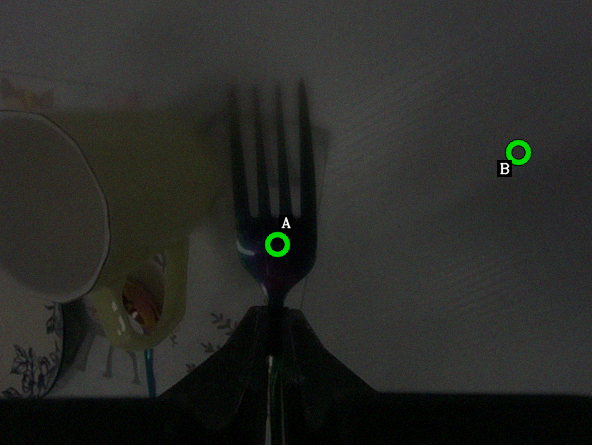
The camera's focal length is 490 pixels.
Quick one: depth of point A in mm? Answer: 135
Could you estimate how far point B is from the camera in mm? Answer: 226
